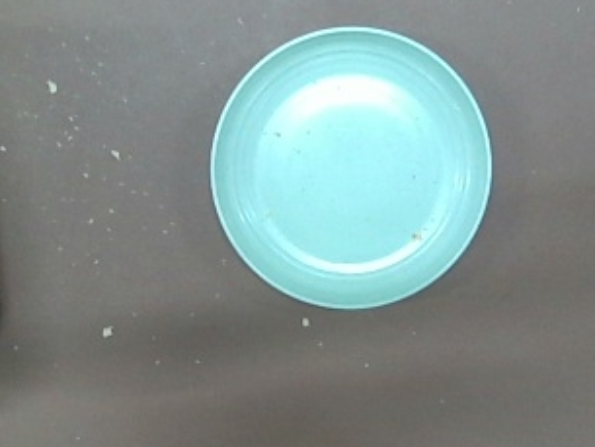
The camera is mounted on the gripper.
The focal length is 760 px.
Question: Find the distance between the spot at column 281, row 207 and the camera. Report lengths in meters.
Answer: 0.56 meters

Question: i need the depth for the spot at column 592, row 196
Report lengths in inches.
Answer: 22 inches

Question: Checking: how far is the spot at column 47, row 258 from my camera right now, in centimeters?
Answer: 57 centimeters

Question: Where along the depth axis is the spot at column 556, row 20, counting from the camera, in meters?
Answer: 0.55 meters

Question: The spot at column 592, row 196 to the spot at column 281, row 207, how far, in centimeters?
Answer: 23 centimeters

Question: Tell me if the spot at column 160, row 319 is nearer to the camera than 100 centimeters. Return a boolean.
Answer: True

